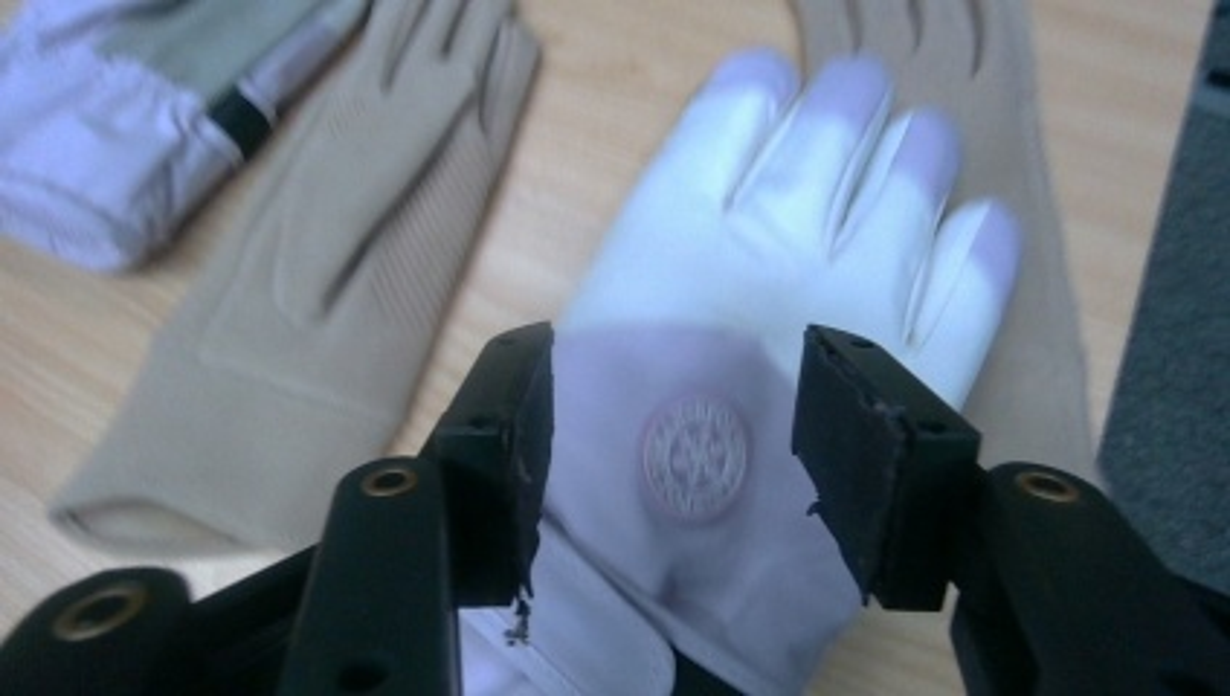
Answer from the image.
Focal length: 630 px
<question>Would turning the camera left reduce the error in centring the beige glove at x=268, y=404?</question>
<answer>yes</answer>
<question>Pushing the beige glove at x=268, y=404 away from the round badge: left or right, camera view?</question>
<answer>left</answer>
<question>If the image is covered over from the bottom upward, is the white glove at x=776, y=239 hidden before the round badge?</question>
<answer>no</answer>
